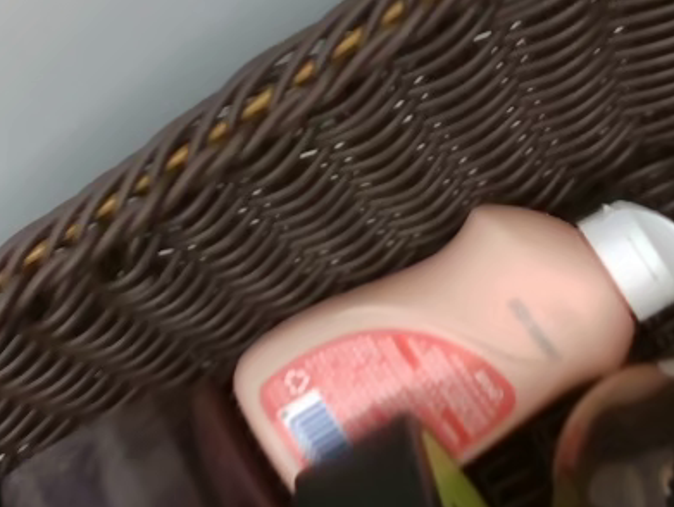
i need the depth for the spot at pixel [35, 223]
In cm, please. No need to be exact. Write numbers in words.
twenty-four centimetres
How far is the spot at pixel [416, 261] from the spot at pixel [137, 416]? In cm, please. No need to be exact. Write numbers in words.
eight centimetres
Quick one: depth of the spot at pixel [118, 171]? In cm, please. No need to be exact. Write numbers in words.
twenty-three centimetres
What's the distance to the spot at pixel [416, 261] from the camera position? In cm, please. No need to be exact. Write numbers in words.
twenty-eight centimetres
